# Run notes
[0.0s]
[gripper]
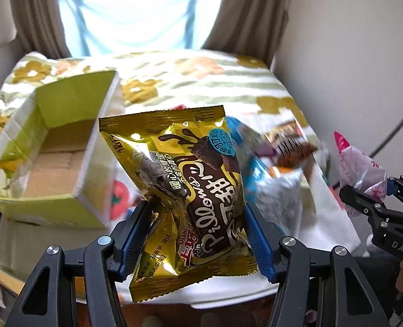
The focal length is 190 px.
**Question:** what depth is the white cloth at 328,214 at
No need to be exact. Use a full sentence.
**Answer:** The distance from the camera to the white cloth at 328,214 comes out to 266 millimeters.

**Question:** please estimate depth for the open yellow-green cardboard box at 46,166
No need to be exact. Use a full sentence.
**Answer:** The open yellow-green cardboard box at 46,166 is at a depth of 314 millimeters.

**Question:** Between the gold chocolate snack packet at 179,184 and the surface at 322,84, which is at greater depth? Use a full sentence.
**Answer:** Comparing the gold chocolate snack packet at 179,184 with the surface at 322,84, the object at greater depth is the surface at 322,84.

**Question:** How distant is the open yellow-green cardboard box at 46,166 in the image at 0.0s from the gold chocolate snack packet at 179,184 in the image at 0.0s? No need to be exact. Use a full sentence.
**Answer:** A string stretched from the gold chocolate snack packet at 179,184 in the image at 0.0s to the open yellow-green cardboard box at 46,166 in the image at 0.0s would measure 408 millimeters.

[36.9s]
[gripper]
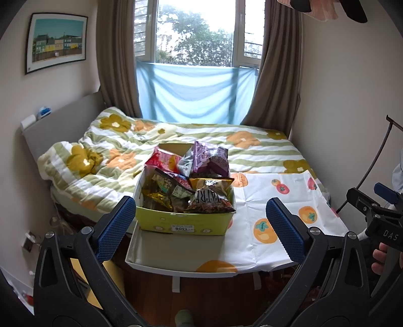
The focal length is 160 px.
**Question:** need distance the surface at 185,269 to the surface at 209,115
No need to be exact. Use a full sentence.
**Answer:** Between the surface at 185,269 and the surface at 209,115, the distance is 1535 millimeters.

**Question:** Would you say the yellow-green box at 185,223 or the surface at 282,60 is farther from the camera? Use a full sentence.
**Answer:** Of the pair the yellow-green box at 185,223 and the surface at 282,60, the one farther out is the surface at 282,60.

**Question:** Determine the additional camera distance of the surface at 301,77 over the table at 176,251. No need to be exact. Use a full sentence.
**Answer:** Taking the table at 176,251 as the reference, the surface at 301,77 is farther away by 823 millimeters.

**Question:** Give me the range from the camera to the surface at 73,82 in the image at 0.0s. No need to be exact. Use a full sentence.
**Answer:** The surface at 73,82 in the image at 0.0s appears at a camera distance of 334 millimeters.

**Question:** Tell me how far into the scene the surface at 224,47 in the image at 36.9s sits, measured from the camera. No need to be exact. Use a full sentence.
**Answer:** The depth of the surface at 224,47 in the image at 36.9s is 1368 millimeters.

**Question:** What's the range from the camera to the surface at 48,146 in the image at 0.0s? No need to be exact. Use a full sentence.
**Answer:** From where the picture was taken, the surface at 48,146 in the image at 0.0s is about 348 millimeters away.

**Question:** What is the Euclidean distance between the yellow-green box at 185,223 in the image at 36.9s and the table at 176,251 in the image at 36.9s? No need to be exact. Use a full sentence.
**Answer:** Measured in 3D, the distance from the yellow-green box at 185,223 in the image at 36.9s to the table at 176,251 in the image at 36.9s is 95 millimeters.

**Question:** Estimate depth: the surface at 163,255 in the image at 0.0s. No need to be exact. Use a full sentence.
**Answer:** Relative to the camera, the surface at 163,255 in the image at 0.0s sits at a depth of 98 millimeters.

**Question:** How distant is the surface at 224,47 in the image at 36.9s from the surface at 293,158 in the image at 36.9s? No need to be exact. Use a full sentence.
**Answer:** In the real scene, the surface at 293,158 in the image at 36.9s and the surface at 224,47 in the image at 36.9s are separated by 1320 millimeters, point to point.

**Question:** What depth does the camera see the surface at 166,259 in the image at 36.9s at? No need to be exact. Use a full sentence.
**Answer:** The depth of the surface at 166,259 in the image at 36.9s is 322 millimeters.

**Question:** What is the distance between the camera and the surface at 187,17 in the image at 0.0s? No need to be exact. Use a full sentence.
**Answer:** The distance from the camera to the surface at 187,17 in the image at 0.0s is 1084 millimeters.

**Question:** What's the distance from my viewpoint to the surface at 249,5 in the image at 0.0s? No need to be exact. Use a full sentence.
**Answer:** The camera is separated from the surface at 249,5 in the image at 0.0s by 943 millimeters.

